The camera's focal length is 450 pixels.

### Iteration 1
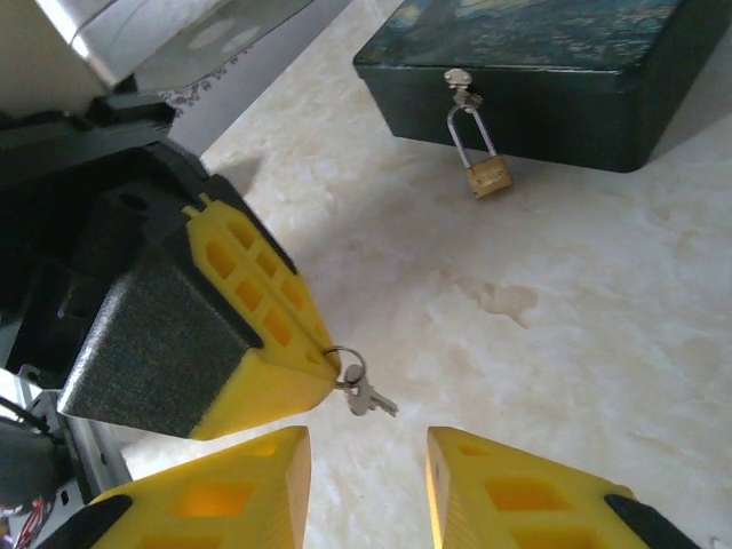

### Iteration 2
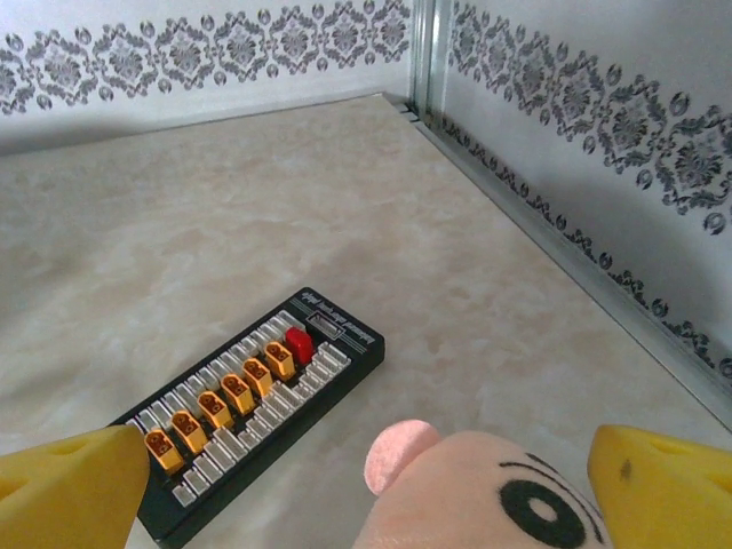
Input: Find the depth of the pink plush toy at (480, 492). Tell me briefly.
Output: 125 millimetres from the camera.
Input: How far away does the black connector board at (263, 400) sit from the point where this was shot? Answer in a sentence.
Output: Its depth is about 228 millimetres.
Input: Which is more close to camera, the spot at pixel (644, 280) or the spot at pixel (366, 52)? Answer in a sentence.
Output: That would be the spot at pixel (644, 280).
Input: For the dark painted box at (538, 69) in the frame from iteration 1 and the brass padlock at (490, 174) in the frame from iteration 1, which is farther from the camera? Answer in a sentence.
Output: I think the brass padlock.
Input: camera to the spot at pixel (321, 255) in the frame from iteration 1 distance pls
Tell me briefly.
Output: Estimated at 408 millimetres.
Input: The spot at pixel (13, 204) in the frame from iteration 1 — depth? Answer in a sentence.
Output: Its depth is about 79 millimetres.
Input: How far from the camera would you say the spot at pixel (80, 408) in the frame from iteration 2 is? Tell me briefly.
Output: Somewhere near 246 millimetres.
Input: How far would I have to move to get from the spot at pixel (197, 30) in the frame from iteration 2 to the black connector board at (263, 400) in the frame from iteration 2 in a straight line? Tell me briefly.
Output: Straight line: 431 millimetres.
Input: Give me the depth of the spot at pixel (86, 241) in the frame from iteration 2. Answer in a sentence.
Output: Its depth is about 357 millimetres.
